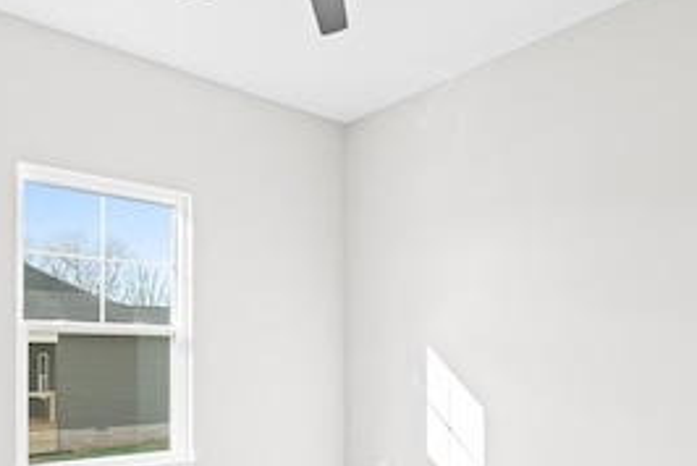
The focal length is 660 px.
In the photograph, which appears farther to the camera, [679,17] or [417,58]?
[417,58]

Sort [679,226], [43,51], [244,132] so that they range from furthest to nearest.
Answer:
[244,132] → [43,51] → [679,226]

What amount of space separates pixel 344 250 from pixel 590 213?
6.02ft

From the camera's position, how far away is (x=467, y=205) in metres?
3.74

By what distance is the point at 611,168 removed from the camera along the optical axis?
307 centimetres

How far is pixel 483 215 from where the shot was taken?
3646mm

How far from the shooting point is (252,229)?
411 cm

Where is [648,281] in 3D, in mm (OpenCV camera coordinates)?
(1305, 227, 2846)

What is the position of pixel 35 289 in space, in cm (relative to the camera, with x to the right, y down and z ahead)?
(-153, 30, 329)

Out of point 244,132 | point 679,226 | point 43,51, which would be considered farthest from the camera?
point 244,132

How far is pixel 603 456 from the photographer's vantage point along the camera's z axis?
2.87 m

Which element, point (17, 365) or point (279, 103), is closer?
point (17, 365)

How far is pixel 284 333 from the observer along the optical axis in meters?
4.13

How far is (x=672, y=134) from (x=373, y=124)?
6.61ft

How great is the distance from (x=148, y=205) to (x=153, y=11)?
1011 mm

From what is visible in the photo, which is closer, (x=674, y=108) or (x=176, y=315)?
(x=674, y=108)

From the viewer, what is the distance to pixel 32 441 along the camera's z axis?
3.16 m

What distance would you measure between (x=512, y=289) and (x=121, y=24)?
2323 mm

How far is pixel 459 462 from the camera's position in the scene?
11.5 ft

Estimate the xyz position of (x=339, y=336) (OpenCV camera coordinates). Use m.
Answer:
(-0.05, 0.72, 4.41)

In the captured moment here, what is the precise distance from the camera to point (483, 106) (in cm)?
374

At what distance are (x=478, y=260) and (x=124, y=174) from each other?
1940 millimetres

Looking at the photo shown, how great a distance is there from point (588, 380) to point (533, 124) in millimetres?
1321
